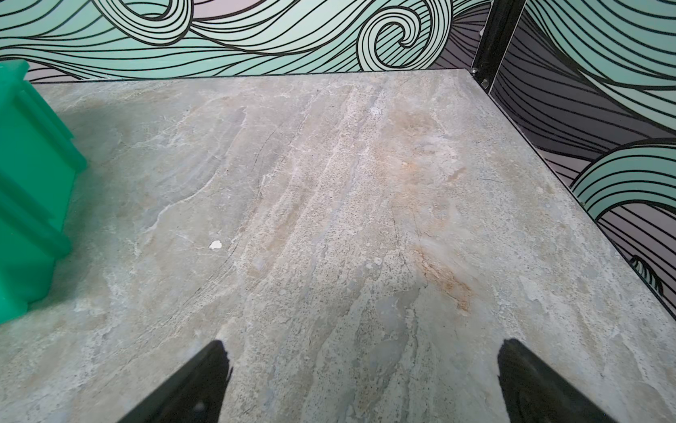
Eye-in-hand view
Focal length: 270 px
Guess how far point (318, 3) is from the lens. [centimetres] 36.2 centimetres
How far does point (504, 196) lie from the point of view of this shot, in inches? 9.4 inches
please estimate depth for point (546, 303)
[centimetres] 18.1 centimetres
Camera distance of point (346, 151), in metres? 0.282 metres
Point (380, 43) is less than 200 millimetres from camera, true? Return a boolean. false
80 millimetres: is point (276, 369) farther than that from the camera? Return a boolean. true
